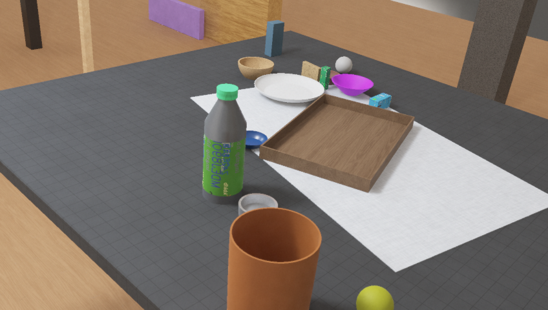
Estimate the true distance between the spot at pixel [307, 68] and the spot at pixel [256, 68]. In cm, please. approx. 13 centimetres
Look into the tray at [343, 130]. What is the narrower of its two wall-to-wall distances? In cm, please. approx. 20 centimetres
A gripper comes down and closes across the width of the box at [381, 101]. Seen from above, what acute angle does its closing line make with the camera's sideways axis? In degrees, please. approx. 40 deg
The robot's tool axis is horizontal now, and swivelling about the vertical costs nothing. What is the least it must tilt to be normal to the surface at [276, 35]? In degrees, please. approx. 0 deg
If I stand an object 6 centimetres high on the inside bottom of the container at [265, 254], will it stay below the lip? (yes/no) yes
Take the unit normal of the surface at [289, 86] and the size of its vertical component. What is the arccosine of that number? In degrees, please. approx. 0 deg
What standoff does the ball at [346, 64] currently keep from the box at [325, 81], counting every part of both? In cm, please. approx. 11 centimetres
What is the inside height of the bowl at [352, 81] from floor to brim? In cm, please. approx. 3 centimetres
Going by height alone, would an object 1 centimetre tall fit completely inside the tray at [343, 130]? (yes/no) yes
